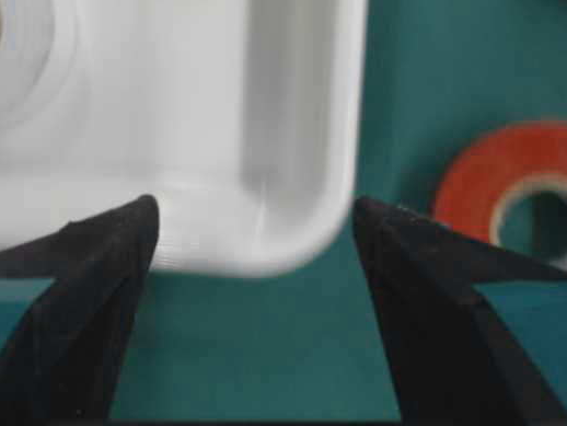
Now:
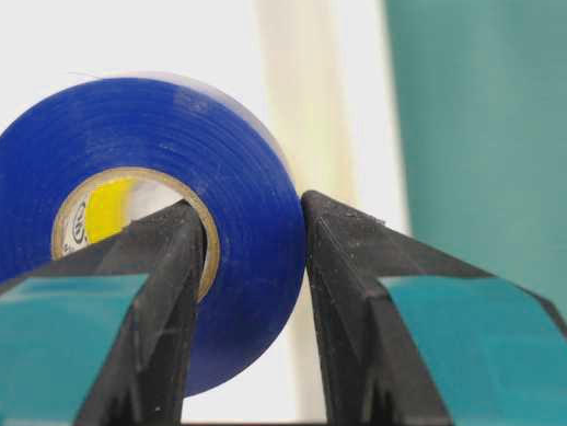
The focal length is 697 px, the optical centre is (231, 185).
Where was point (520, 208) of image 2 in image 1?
out of view
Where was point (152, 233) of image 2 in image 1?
on the gripper
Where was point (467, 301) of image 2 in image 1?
on the gripper
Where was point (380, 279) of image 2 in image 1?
on the gripper
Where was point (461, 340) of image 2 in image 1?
on the gripper
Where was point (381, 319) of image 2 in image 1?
on the gripper
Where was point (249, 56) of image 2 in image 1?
out of view
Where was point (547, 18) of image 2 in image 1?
out of view
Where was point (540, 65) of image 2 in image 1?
out of view
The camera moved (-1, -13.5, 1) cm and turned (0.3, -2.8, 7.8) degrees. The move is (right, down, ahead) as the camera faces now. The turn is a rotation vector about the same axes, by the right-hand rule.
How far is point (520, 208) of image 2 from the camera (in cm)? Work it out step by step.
Same point in image 1: out of view, so can't triangulate
Depth ≈ 22.6 cm
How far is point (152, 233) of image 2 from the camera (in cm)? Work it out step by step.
Same point in image 1: it moves with the camera, so can't triangulate
Depth ≈ 12.9 cm
